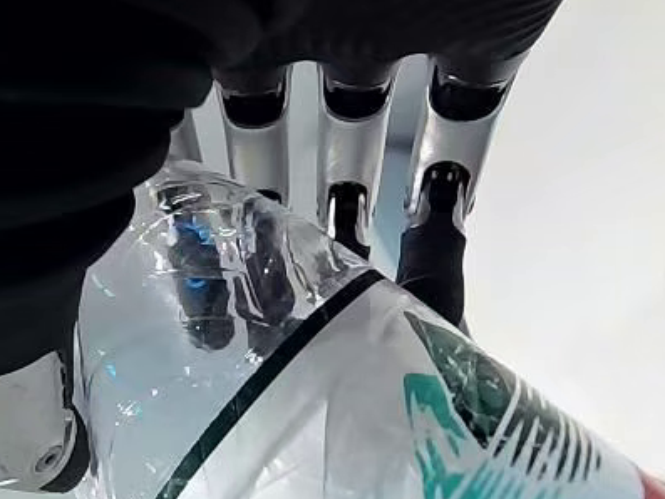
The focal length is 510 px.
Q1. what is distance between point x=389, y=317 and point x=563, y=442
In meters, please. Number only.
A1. 0.032

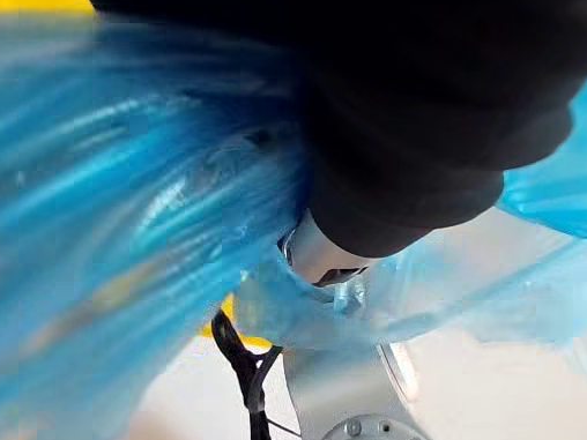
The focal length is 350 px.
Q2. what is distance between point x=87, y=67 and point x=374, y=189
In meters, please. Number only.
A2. 0.102

